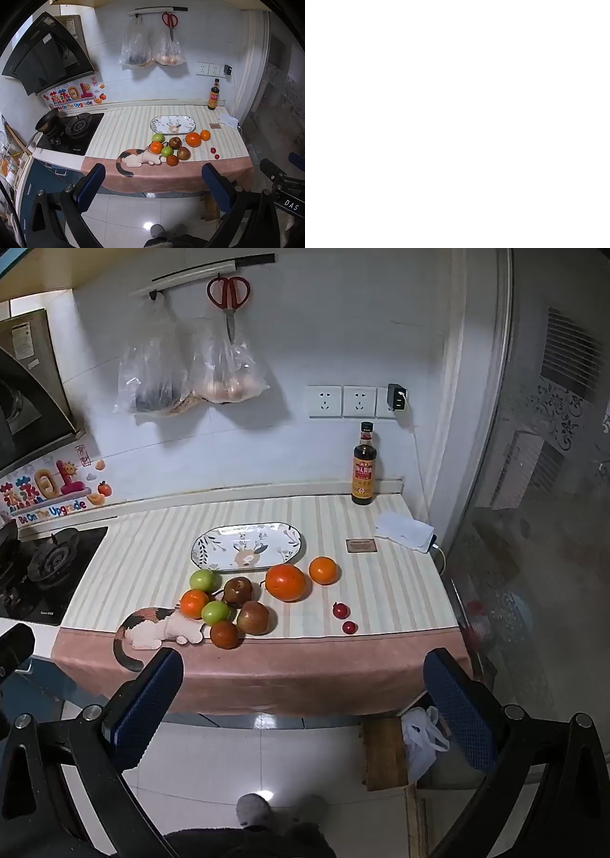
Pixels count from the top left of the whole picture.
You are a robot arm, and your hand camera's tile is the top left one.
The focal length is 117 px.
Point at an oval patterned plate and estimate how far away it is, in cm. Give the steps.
Location: (172, 125)
Endpoints: (150, 126), (195, 124)
Size in pixels = √((195 - 150)² + (126 - 124)²) = 45 px
Actual size ≈ 28.0 cm
Depth = focal length × actual size / size in pixels = 117 × 28.0 / 45 = 72.8 cm
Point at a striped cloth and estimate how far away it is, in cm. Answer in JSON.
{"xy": [126, 130], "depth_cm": 72.9}
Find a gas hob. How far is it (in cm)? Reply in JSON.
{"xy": [76, 130], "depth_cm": 73.3}
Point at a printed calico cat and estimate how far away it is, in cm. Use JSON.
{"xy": [133, 159], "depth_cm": 57.2}
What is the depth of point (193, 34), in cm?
49.4
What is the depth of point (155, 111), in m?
0.839
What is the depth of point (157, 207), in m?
1.002
